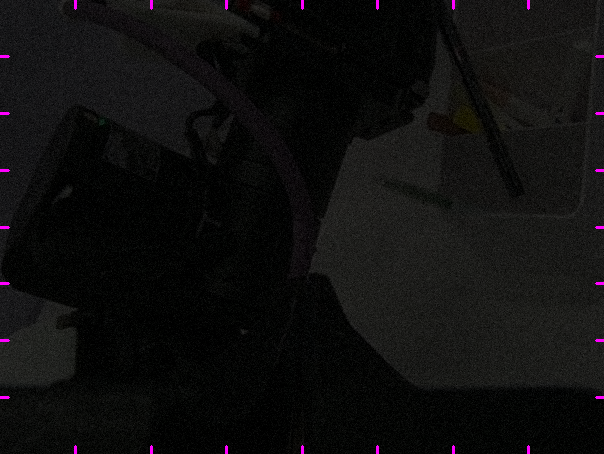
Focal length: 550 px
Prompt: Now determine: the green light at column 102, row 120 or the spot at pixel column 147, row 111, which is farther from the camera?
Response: The spot at pixel column 147, row 111

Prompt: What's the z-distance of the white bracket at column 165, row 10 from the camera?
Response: 217 millimeters

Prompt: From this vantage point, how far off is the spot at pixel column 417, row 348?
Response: 391 millimeters

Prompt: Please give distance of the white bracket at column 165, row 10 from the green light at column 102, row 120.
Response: 51 millimeters

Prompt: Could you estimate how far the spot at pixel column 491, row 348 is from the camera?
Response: 354 millimeters

